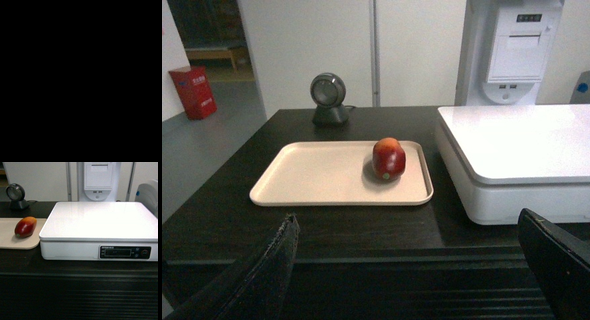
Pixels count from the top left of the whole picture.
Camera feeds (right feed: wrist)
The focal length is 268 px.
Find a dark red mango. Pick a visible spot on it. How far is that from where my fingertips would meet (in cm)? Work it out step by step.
Where the fingertips would meet: at (407, 225), depth ≈ 10.0 cm
Dark red mango: at (389, 159), depth ≈ 45.7 cm
Ahead = object depth - fingertip depth = 45.7 - 10.0 = 35.7 cm
Right of the fingertips ≈ 0.0 cm
Down from the fingertips ≈ -3.3 cm
Distance = √(ahead² + right² + down²) = √(35.7² + 0.0² + (-3.3)²) = 35.9 cm
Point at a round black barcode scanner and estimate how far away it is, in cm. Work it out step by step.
Pixel: (328, 100)
Edge pixels: (326, 72), (331, 125)
Size in the image = √((331 - 326)² + (125 - 72)²) = 53 px
Actual size ≈ 13.8 cm
Distance from the camera = focal length × actual size / size in the image = 268 × 13.8 / 53 = 69.8 cm
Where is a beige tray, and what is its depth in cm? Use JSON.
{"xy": [316, 181], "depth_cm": 49.0}
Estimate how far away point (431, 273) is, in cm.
34.8
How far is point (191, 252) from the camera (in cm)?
35.2
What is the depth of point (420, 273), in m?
0.348
